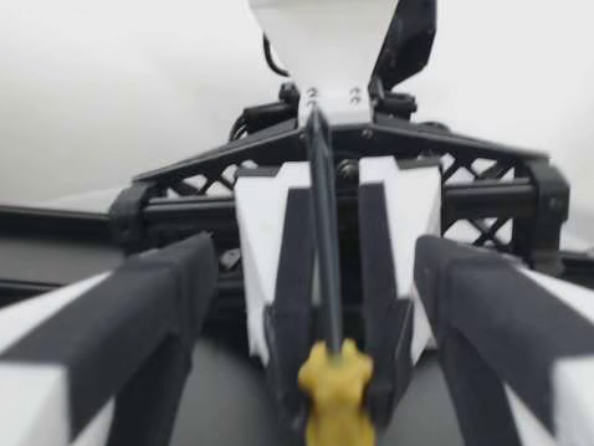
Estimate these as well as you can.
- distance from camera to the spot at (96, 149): 88.3 centimetres
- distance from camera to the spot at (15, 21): 81.9 centimetres
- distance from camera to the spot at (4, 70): 83.4 centimetres
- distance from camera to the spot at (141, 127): 88.1 centimetres
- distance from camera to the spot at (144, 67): 85.7 centimetres
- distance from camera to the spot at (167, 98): 87.4 centimetres
